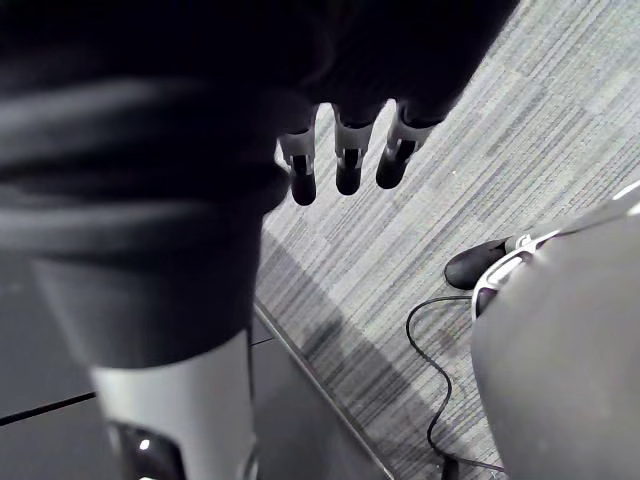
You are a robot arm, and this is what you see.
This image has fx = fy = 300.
the point at (407, 250) rearward offset from the point at (634, 272) - 51 centimetres.
the point at (320, 238) rearward offset from the point at (428, 193) - 11 centimetres.
the point at (433, 437) rearward offset from the point at (310, 87) - 51 centimetres.
the point at (460, 464) distance from lens - 56 centimetres.
